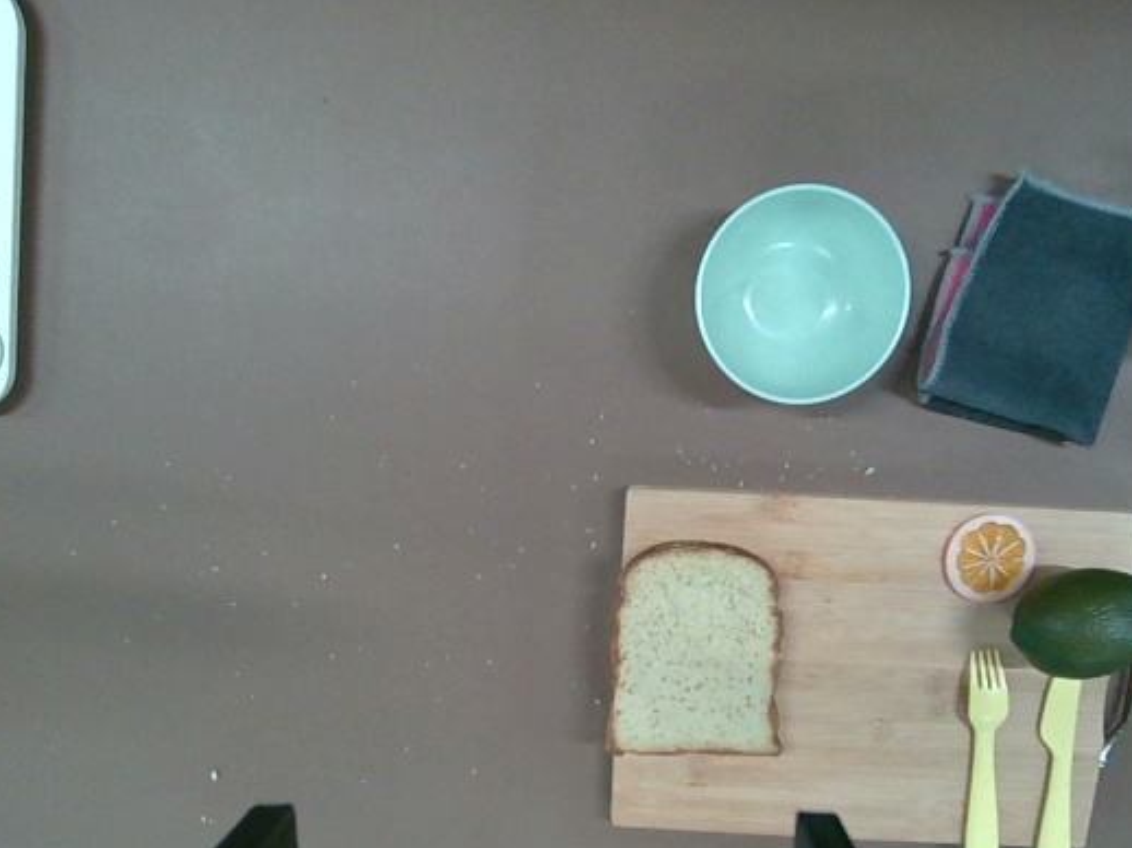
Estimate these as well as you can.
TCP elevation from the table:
40 cm.
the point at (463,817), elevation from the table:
0 cm.
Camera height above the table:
54 cm.
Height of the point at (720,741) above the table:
3 cm.
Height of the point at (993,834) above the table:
2 cm.
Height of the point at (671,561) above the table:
3 cm.
